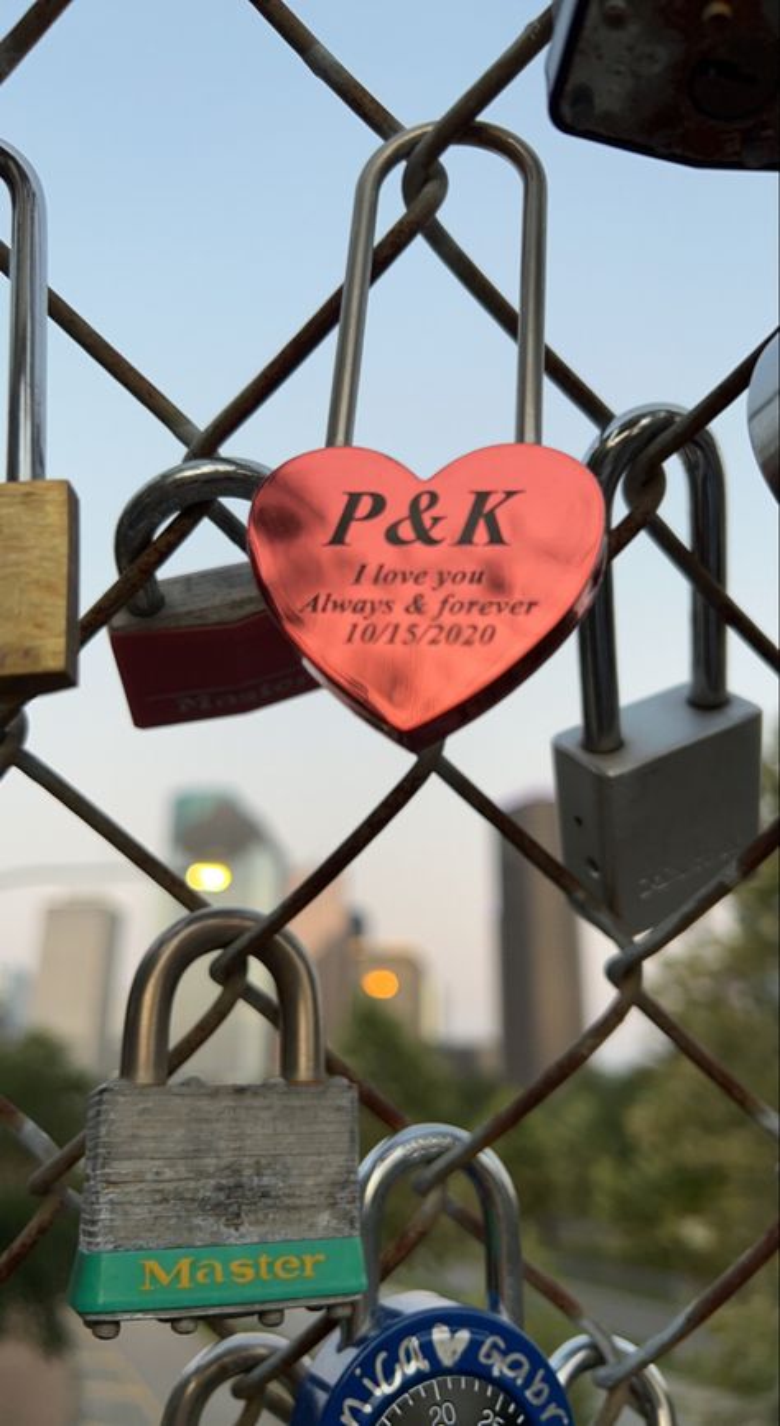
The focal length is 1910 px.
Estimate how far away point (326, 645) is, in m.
0.247
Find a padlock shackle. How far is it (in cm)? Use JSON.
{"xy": [701, 545], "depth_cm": 31.4}
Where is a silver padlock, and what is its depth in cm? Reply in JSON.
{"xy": [667, 739], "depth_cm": 31.3}
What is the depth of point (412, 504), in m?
0.257
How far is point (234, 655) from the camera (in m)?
0.302
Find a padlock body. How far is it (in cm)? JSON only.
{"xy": [219, 1201], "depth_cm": 25.0}
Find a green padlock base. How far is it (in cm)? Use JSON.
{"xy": [214, 1277], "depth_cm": 24.4}
